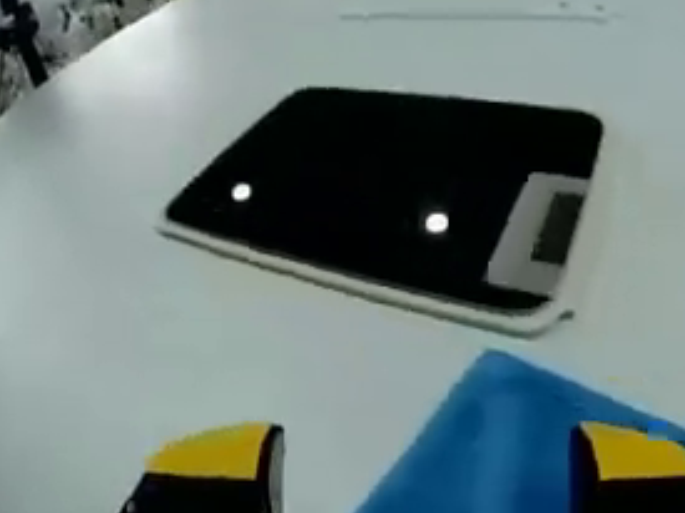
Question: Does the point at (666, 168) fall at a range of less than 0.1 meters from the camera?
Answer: nope

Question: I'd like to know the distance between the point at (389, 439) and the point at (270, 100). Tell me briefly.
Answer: About 0.298 meters, straight-line.

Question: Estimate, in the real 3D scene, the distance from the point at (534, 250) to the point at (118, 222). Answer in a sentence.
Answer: The distance is about 0.254 meters.

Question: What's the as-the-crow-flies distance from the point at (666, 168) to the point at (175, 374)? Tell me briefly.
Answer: About 0.264 meters apart.

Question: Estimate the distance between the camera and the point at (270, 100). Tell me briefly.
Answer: 0.399 meters or so.

